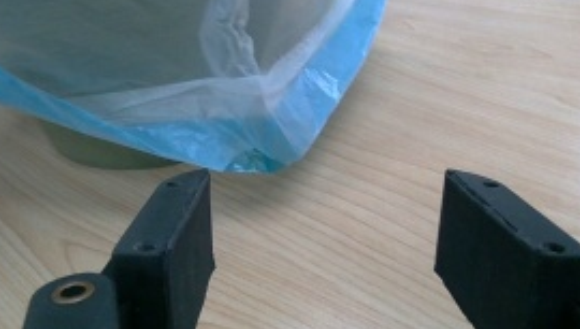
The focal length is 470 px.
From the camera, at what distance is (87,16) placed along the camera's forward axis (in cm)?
18.8

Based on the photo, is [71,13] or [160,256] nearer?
[160,256]

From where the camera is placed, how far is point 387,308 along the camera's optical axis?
0.175 metres

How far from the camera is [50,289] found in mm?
68

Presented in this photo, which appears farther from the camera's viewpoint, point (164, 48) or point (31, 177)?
point (31, 177)

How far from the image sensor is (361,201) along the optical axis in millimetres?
222

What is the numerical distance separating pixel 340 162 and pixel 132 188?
0.361ft

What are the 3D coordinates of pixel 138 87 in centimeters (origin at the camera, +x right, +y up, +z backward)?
(-6.7, 3.4, -20.8)

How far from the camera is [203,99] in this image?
7.97 inches

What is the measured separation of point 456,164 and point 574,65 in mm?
131

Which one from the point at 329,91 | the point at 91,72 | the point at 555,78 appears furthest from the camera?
the point at 555,78

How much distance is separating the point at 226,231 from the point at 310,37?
0.111m

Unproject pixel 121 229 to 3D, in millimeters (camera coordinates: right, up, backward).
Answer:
(-80, -31, -221)

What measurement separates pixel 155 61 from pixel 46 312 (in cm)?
15.3

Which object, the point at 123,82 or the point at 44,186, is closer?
the point at 123,82

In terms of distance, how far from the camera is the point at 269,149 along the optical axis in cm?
20.4

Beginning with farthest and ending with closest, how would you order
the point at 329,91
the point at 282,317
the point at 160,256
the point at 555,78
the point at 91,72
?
the point at 555,78, the point at 329,91, the point at 91,72, the point at 282,317, the point at 160,256

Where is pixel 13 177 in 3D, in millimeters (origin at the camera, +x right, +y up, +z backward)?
(-156, -7, -261)

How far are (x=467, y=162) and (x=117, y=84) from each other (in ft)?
0.566

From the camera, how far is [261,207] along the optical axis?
0.224 m

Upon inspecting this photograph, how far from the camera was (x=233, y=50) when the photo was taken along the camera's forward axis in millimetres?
189

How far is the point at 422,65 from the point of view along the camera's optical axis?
0.317 metres

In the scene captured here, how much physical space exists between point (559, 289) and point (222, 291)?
14.0 centimetres
